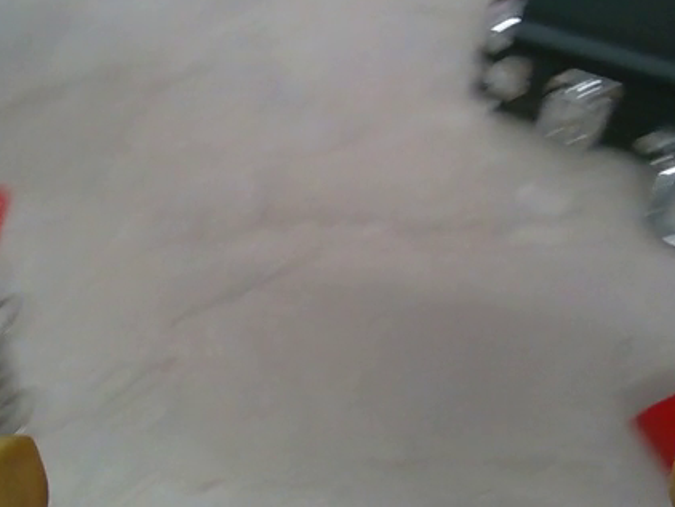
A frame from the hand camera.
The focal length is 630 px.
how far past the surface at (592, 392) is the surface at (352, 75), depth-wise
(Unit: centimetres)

Roughly 9.2cm.

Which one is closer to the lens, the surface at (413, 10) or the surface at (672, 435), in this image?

The surface at (672, 435).

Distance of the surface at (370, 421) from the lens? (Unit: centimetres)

Roughly 25.5cm.

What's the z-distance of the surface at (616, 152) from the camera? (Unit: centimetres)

Roughly 30.7cm.

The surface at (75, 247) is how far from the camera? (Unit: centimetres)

Roughly 30.5cm.

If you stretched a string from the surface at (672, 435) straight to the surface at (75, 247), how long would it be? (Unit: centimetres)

Roughly 26.9cm.

